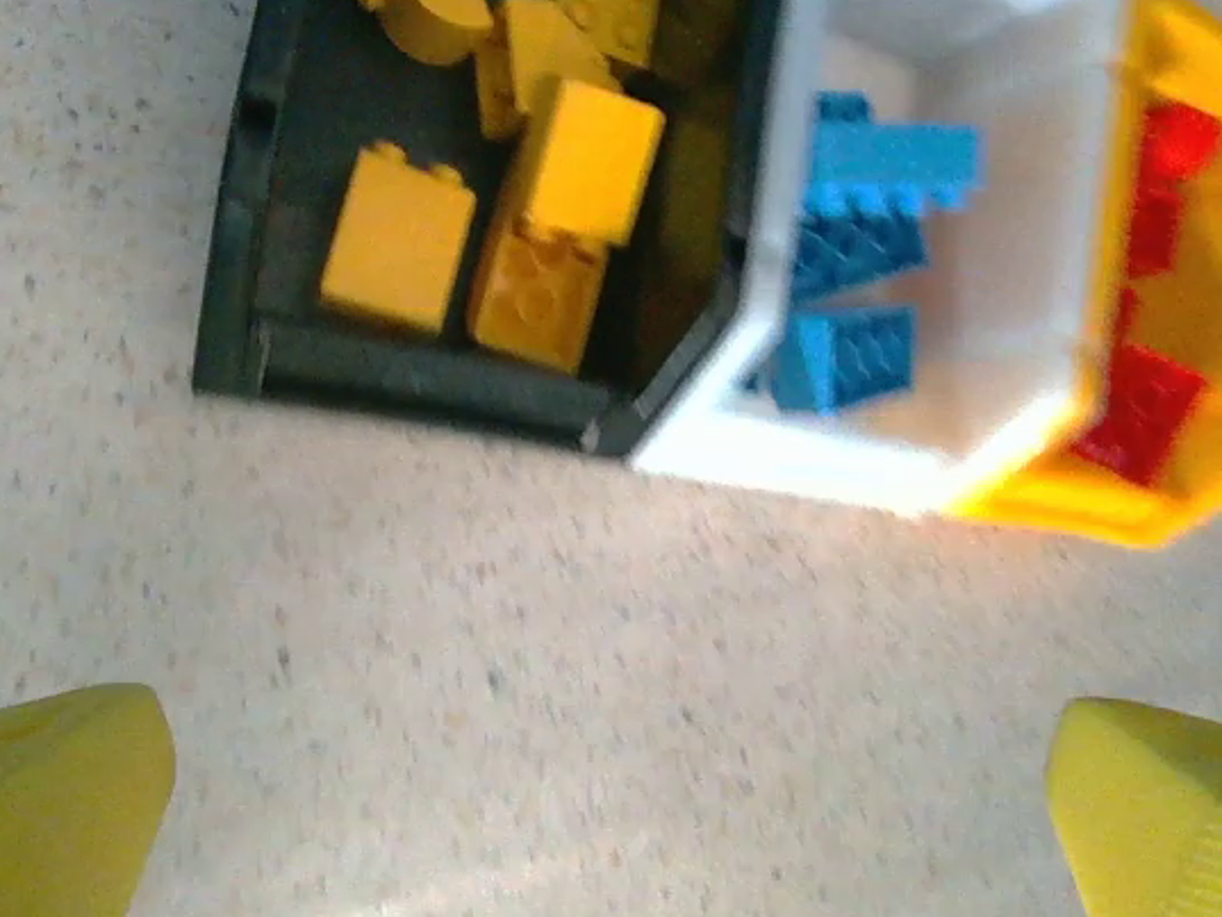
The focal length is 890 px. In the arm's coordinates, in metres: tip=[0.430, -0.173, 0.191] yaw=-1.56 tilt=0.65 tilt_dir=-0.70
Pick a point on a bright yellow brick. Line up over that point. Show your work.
Bright yellow brick: at (535, 46)
Going straight down, the gripper lands at: (333, 536)
Gap right in the image ≈ 0.046 m
Gap up in the image ≈ 0.137 m
Image right, in the arm's axes = (cos(yaw), sin(yaw)) = (cos(-1.56), sin(-1.56)) = (0.011, -1.000)
Image up, in the arm's axes = (-sin(yaw), cos(yaw)) = (1.000, 0.011)
Move = gap right × image right + gap up × image up = 0.046 × (0.011, -1.000) + 0.137 × (1.000, 0.011) = (0.138, -0.044) m
Target = tip + move = (0.430, -0.173) + (0.138, -0.044) = (0.568, -0.217) m
Distance to move = √(0.138² + (-0.044)²) = 0.145 m
Already lined up (within 0.02 m)? 0.145 ≥ 0.02, so no
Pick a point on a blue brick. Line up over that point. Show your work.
Blue brick: at (838, 358)
Going straight down, the gripper lands at: (333, 536)
Gap right in the image ≈ 0.149 m
Gap up in the image ≈ 0.053 m
Image right, in the arm's axes = (cos(yaw), sin(yaw)) = (cos(-1.56), sin(-1.56)) = (0.011, -1.000)
Image up, in the arm's axes = (-sin(yaw), cos(yaw)) = (1.000, 0.011)
Move = gap right × image right + gap up × image up = 0.149 × (0.011, -1.000) + 0.053 × (1.000, 0.011) = (0.055, -0.148) m
Target = tip + move = (0.430, -0.173) + (0.055, -0.148) = (0.485, -0.321) m
Distance to move = √(0.055² + (-0.148)²) = 0.158 m
Already lined up (within 0.02 m)? 0.158 ≥ 0.02, so no
